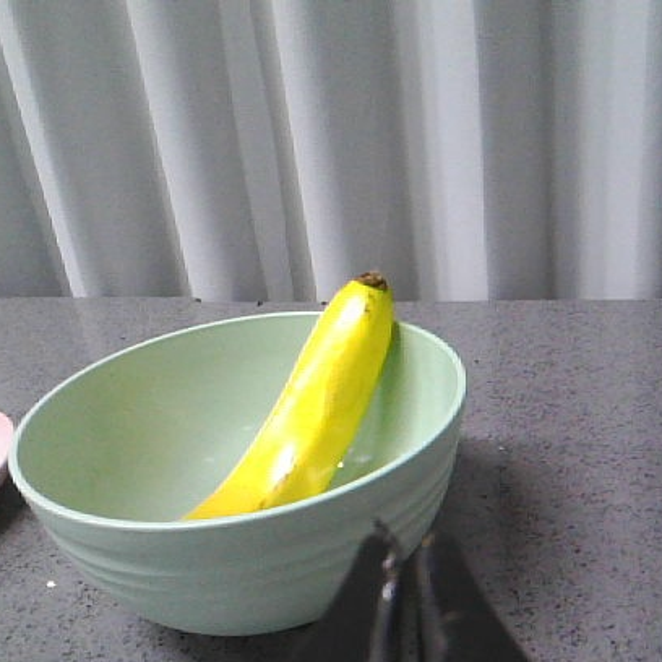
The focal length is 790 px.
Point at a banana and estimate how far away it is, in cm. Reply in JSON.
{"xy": [289, 463], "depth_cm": 38.1}
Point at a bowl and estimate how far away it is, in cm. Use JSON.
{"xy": [138, 437], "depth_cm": 41.1}
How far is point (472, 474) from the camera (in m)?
0.454
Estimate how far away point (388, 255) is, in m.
0.735
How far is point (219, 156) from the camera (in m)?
0.727
